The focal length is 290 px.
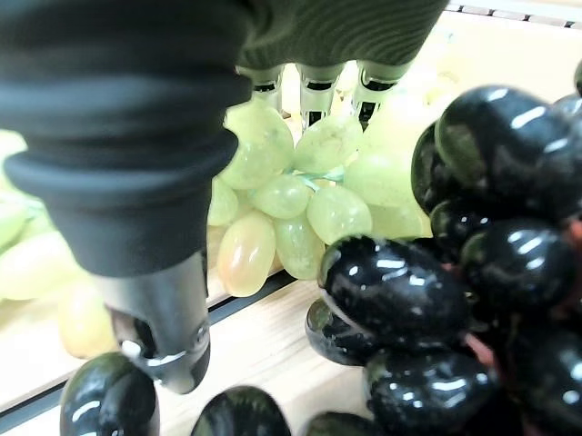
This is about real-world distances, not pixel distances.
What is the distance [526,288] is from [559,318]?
0.47 inches

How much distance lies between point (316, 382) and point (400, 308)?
79 millimetres

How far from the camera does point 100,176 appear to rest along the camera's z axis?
0.160 ft

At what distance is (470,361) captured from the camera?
6.6cm

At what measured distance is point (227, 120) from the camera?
113mm

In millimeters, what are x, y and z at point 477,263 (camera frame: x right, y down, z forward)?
(46, 7, 67)

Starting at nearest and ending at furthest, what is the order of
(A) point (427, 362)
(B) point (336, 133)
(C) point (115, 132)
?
1. (C) point (115, 132)
2. (A) point (427, 362)
3. (B) point (336, 133)

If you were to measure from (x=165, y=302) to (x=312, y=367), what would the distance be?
0.087 meters

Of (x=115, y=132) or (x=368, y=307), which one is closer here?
(x=115, y=132)

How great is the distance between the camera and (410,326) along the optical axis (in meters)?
0.065

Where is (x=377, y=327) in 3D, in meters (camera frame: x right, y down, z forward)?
(0.024, 0.023, 0.068)

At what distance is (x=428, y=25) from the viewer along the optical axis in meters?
0.077

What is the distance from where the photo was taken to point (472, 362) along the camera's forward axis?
0.066 metres

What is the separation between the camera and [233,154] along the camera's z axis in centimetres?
6.0

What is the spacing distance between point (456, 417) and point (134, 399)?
3.15 inches

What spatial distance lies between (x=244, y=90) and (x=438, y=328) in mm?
66

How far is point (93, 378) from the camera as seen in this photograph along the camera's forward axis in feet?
0.258

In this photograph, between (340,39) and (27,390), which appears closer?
(340,39)

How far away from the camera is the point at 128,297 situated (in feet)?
0.213

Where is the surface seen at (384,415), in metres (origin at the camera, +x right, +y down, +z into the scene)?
(0.025, 0.043, 0.067)

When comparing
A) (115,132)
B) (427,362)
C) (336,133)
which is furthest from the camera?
(336,133)

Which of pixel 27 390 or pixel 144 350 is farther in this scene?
pixel 27 390

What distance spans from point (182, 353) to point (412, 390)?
0.189ft
